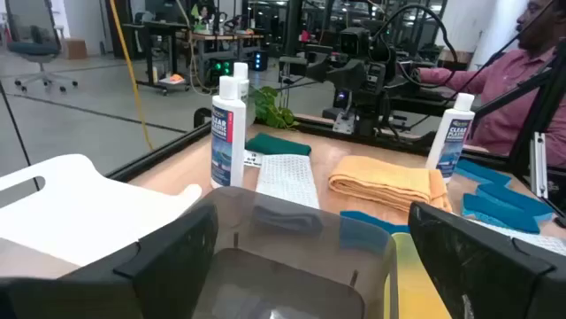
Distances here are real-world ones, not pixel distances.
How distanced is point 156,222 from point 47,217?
125 millimetres

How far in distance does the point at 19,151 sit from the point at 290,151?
2711 mm

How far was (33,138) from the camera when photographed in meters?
2.506

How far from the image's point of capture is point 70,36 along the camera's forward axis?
4.719 metres

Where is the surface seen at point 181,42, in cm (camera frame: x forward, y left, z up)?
(459.0, 166.7, 192.3)

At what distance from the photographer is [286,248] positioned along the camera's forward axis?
12.98 inches

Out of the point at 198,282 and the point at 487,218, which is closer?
the point at 198,282

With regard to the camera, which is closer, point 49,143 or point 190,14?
point 49,143

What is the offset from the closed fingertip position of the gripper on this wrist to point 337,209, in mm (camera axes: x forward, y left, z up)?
(346, -72, -55)

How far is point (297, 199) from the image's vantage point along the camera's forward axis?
427 millimetres

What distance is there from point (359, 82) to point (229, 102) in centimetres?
27.5

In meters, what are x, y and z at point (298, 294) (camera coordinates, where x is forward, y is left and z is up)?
(0.300, -0.014, -0.138)

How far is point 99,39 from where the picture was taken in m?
5.076

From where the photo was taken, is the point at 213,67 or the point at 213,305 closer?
the point at 213,305

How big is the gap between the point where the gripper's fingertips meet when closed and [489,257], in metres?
0.057

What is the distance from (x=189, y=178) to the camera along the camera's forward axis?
1.628ft

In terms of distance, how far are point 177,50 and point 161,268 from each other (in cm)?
511.7

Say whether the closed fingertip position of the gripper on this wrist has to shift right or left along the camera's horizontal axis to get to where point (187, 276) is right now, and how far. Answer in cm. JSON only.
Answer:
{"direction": "left", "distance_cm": 3.8}

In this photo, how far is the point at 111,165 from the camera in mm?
2227

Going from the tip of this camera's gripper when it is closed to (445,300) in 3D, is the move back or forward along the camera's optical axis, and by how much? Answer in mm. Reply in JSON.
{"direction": "back", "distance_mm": 22}

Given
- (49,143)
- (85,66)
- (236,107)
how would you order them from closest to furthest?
1. (236,107)
2. (49,143)
3. (85,66)

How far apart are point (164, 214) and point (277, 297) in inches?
6.35

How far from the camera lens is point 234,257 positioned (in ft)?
1.107

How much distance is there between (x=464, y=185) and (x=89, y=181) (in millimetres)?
652

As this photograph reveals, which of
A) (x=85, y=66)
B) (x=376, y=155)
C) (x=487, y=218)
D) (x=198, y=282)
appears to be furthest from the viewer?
(x=85, y=66)

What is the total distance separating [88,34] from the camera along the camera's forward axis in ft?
16.152

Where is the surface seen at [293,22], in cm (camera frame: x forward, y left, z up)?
(114.3, -3.1, 55.9)
